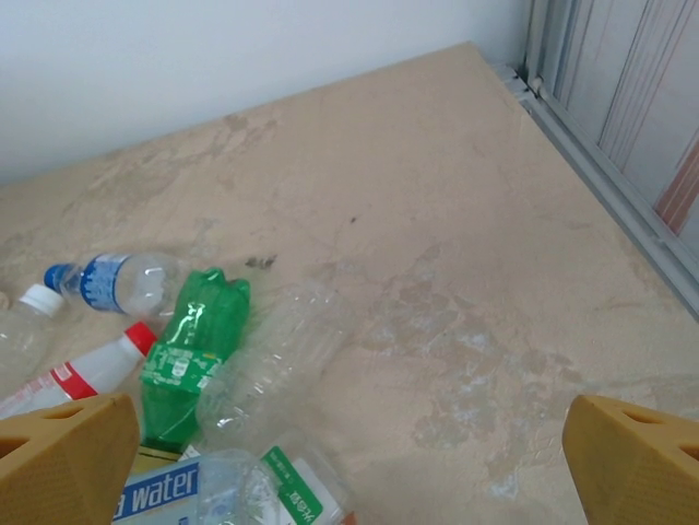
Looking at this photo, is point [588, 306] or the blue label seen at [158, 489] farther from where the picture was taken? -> point [588, 306]
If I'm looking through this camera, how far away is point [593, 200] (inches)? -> approx. 15.2in
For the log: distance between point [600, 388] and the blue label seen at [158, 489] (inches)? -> approx. 11.2in
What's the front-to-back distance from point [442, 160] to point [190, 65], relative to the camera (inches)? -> approx. 3.2in
